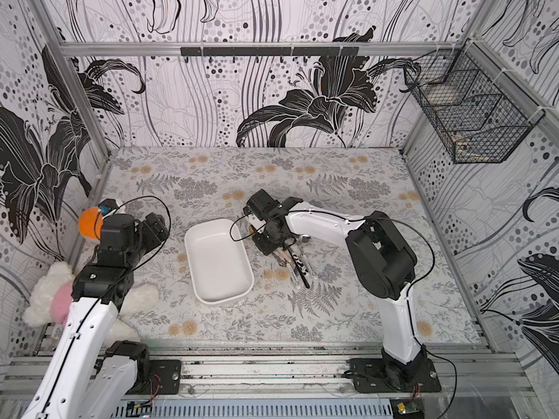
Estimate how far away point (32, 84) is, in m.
0.84
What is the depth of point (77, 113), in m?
1.08
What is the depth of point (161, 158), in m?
1.22
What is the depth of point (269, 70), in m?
1.03
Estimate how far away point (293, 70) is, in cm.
102.4
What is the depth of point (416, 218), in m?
1.04
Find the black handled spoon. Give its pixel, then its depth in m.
(306, 282), 0.900 m
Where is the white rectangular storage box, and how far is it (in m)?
(220, 261), 0.940 m
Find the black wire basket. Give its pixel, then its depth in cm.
(470, 102), 91.1 cm
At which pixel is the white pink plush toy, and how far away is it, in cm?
(53, 293), 78.5 cm
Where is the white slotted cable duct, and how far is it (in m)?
(259, 407), 0.718 m
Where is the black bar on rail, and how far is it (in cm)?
(185, 51), 92.3 cm
